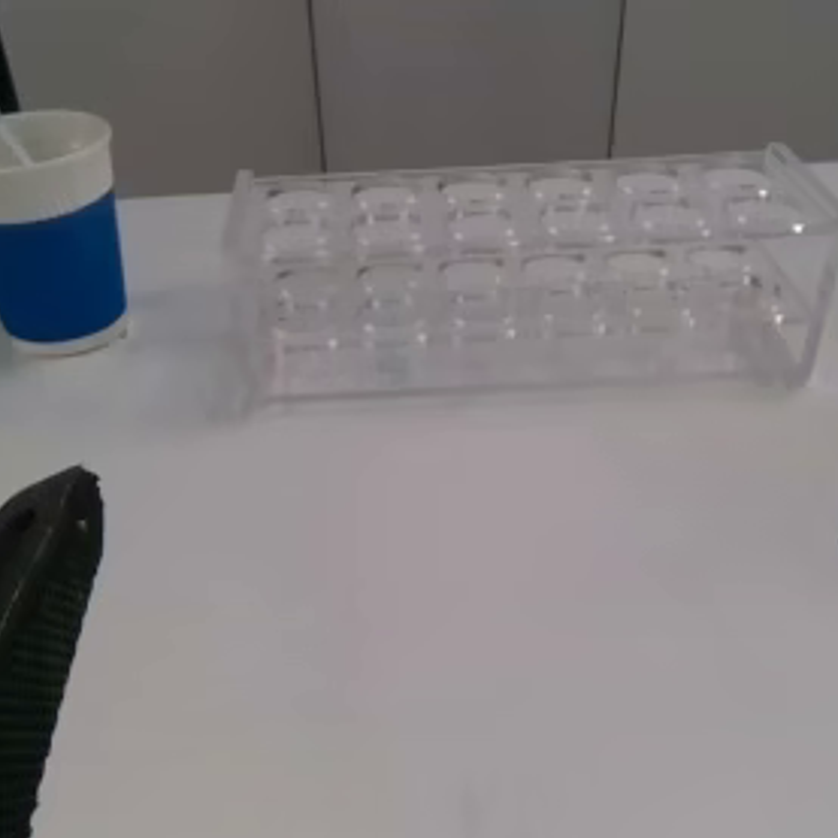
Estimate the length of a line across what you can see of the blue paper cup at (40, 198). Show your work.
Physical span ≈ 10.6 cm
Endpoints: (6, 120), (105, 344)
Span in the image = √((105 - 6)² + (344 - 120)²) = 245 px
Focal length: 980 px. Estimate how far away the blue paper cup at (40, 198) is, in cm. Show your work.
Depth = focal length × physical span / span in the image = 980 × 10.6 / 245 = 42.4 cm
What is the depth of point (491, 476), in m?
0.37
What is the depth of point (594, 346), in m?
0.41
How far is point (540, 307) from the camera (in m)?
0.40
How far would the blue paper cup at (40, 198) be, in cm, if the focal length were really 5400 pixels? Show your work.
Depth = focal length × physical span / span in the image = 5400 × 10.6 / 245 = 233.6 cm
